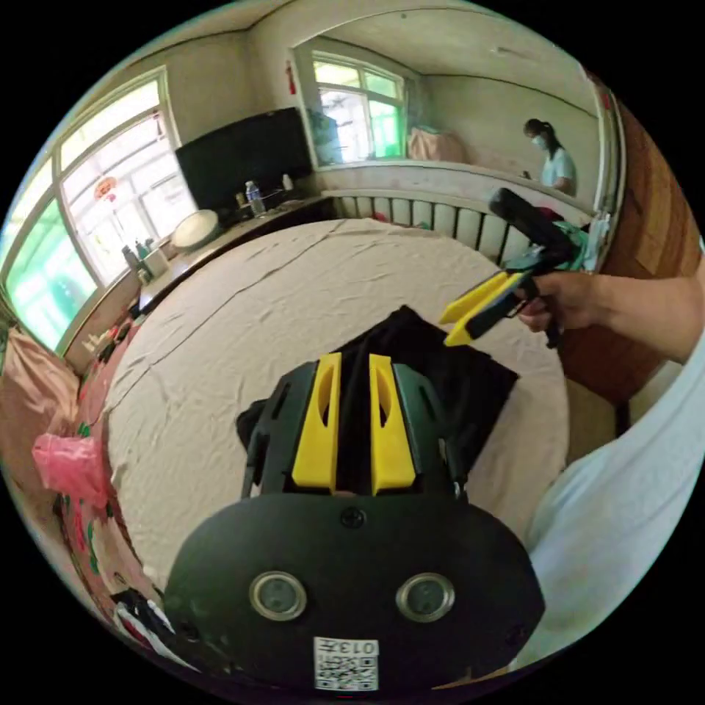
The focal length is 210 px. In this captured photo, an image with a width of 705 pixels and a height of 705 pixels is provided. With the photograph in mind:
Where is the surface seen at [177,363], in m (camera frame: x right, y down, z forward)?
(-0.520, 0.020, 0.470)

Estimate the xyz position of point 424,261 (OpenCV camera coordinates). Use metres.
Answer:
(0.230, -0.313, 0.617)

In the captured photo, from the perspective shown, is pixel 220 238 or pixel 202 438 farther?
pixel 220 238

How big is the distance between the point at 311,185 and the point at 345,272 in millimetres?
1532

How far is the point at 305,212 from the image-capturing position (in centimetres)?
128.3

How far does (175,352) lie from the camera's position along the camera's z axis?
1.656ft

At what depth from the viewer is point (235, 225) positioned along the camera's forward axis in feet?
4.09

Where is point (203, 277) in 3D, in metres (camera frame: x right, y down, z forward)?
(-0.738, -0.385, 0.803)

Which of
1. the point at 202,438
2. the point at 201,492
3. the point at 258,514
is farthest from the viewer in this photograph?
the point at 202,438

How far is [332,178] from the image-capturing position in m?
1.32

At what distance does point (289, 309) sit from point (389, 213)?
1212 millimetres

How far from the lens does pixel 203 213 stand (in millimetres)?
1113

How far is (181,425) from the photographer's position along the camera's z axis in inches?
13.82

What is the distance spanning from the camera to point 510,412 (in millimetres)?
303

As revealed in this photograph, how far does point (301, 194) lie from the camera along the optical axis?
142.4 centimetres

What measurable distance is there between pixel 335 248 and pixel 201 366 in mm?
624

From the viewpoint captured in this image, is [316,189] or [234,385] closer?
[234,385]

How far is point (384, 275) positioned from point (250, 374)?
0.46m

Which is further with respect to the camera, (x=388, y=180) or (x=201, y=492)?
(x=388, y=180)

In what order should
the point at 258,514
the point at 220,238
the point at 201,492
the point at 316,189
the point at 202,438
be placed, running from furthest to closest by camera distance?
the point at 316,189 → the point at 220,238 → the point at 202,438 → the point at 201,492 → the point at 258,514

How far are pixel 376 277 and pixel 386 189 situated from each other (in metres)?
1.10

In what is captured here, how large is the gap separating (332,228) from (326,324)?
2.280ft

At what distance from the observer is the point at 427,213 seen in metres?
1.09
